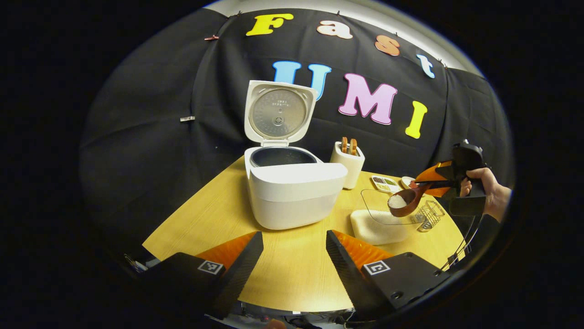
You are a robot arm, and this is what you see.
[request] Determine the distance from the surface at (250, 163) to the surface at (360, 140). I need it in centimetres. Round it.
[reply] 64 cm
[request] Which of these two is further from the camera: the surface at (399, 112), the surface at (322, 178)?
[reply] the surface at (399, 112)
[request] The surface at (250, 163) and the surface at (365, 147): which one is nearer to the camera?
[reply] the surface at (250, 163)
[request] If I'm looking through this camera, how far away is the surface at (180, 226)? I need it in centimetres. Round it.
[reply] 27 cm
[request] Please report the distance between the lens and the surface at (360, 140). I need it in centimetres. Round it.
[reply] 76 cm
